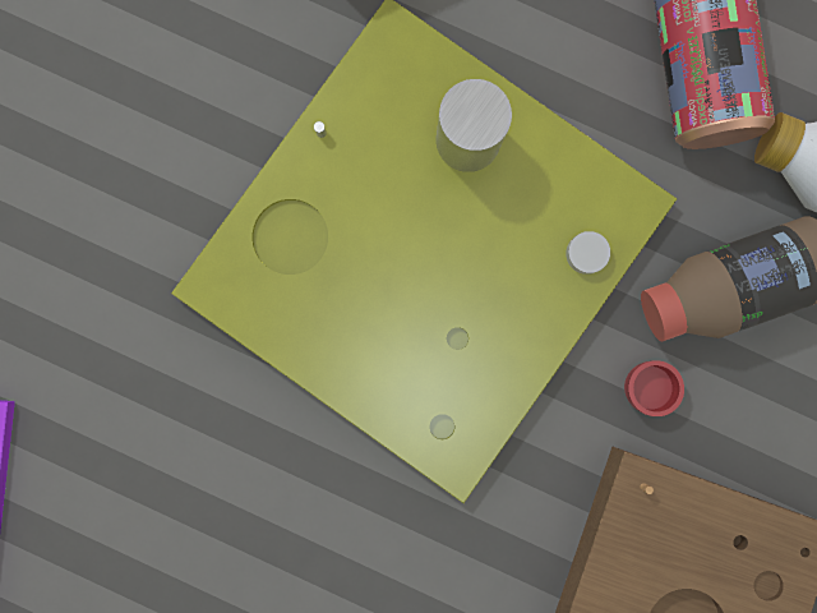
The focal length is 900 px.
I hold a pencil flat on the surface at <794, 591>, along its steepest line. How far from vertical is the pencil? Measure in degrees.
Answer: About 90 deg.
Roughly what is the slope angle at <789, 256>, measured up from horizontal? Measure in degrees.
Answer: About 17 deg.
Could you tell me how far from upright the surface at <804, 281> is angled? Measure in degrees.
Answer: About 68 deg.
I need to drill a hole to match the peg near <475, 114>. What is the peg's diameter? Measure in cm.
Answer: About 4 centimetres.
